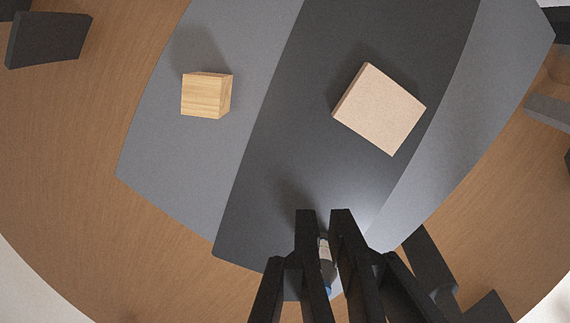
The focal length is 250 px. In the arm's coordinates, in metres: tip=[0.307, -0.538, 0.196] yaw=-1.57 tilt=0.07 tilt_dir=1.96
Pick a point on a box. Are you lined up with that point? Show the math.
Box: pixel (378, 109)
Spot straight below the gripper: (311, 130)
Gap right in the image ≈ 0.089 m
Gap up in the image ≈ 0.041 m
Image right, in the arm's axes = (cos(yaw), sin(yaw)) = (cos(-1.57), sin(-1.57)) = (0.001, -1.000)
Image up, in the arm's axes = (-sin(yaw), cos(yaw)) = (1.000, 0.001)
Move = gap right × image right + gap up × image up = 0.089 × (0.001, -1.000) + 0.041 × (1.000, 0.001) = (0.041, -0.089) m
New position = tip + move = (0.307, -0.538) + (0.041, -0.089) = (0.348, -0.627) m
Distance to move = √(0.041² + (-0.089)²) = 0.098 m
Lined up (within 0.02 m)? 0.098 ≥ 0.02, so no
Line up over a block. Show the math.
Block: pixel (206, 94)
Spot straight below the gripper: (311, 130)
Gap right in the image ≈ -0.133 m
Gap up in the image ≈ 0.058 m
Image right, in the arm's axes = (cos(yaw), sin(yaw)) = (cos(-1.57), sin(-1.57)) = (0.001, -1.000)
Image up, in the arm's axes = (-sin(yaw), cos(yaw)) = (1.000, 0.001)
Move = gap right × image right + gap up × image up = -0.133 × (0.001, -1.000) + 0.058 × (1.000, 0.001) = (0.058, 0.133) m
New position = tip + move = (0.307, -0.538) + (0.058, 0.133) = (0.365, -0.405) m
Distance to move = √(0.058² + 0.133²) = 0.145 m
Lined up to begin with (within 0.02 m)? 0.145 ≥ 0.02, so no
